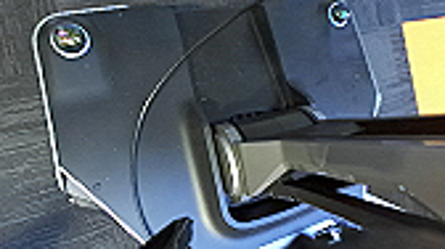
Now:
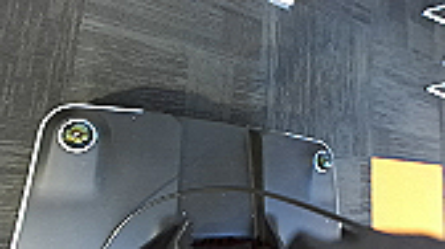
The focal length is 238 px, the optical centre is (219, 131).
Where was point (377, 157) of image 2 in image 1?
[408, 21]
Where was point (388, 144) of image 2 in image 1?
[418, 3]
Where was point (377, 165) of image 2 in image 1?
[410, 30]
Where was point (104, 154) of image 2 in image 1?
[104, 55]
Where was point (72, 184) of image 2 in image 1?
[84, 87]
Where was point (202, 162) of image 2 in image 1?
[208, 49]
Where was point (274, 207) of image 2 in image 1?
[296, 73]
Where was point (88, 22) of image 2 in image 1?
out of view
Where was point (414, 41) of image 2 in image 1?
out of view
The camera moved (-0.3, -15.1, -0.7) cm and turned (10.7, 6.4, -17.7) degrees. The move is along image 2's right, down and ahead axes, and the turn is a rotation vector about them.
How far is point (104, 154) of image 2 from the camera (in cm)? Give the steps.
In image 1: (104, 55)
Lens distortion: small
Without the rotation = (104, 55) rotated by (-10.7, -6.4, 17.7) degrees = (100, 63)
Parallax in y = 63 - 154 = -91 px
Pixels from centre = 63 - 131 = -68 px
Depth = (focal length × move down - pixels from centre × move ahead) / parallax = (238 × (-15.1) - (-68) × (-0.7)) / (-91) = (-3593.8 - 47.6) / (-91) = -3641.4 / (-91) = 40.0 cm
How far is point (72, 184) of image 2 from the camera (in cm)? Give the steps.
In image 1: (84, 87)
Lens distortion: small
Without the rotation = (84, 87) rotated by (-10.7, -6.4, 17.7) degrees = (66, 86)
Parallax in y = 86 - 184 = -98 px
Pixels from centre = 86 - 131 = -45 px
Depth = (focal length × move down - pixels from centre × move ahead) / parallax = (238 × (-15.1) - (-45) × (-0.7)) / (-98) = (-3593.8 - 31.5) / (-98) = -3625.3 / (-98) = 37.0 cm
